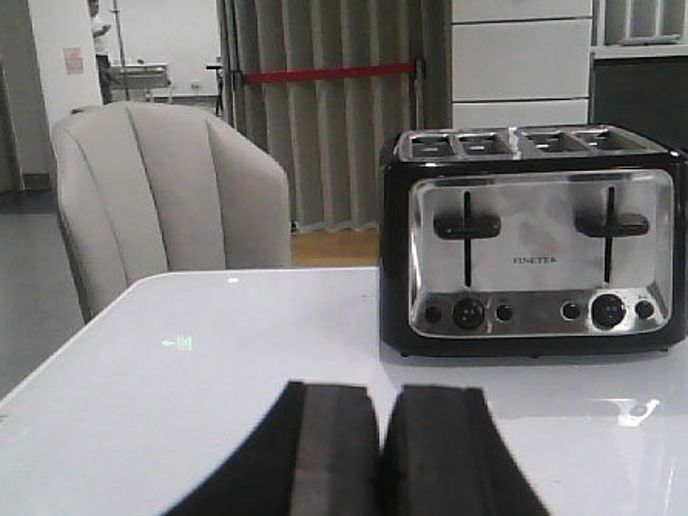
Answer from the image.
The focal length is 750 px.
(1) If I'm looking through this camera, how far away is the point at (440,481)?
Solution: 90 mm
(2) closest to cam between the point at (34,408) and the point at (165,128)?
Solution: the point at (34,408)
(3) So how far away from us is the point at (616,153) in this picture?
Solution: 611 mm
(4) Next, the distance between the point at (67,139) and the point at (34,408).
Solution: 1031 mm
